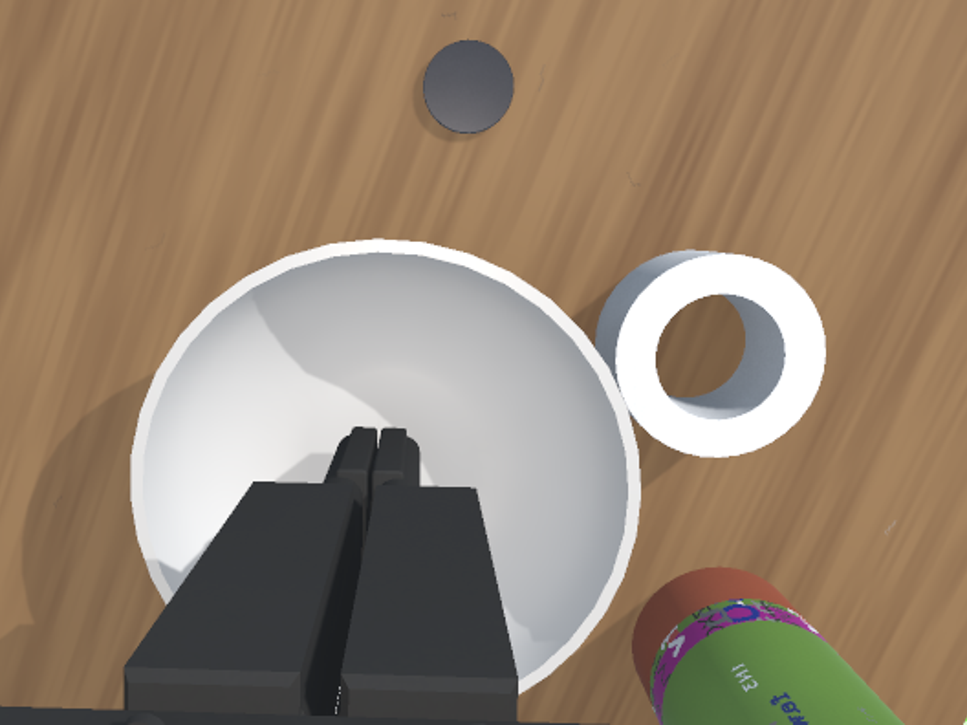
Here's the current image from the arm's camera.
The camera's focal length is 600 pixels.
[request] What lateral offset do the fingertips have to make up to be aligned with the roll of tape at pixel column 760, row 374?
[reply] Best guess: 4.0 in right.
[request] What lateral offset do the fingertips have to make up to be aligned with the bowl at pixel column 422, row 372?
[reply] Best guess: 0.5 in right.
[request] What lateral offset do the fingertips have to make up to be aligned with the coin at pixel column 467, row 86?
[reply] Best guess: 0.9 in right.
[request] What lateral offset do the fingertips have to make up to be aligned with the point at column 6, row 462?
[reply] Best guess: 4.4 in left.
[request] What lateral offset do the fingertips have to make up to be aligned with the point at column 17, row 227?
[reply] Best guess: 4.0 in left.
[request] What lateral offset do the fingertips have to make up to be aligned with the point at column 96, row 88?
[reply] Best guess: 3.1 in left.
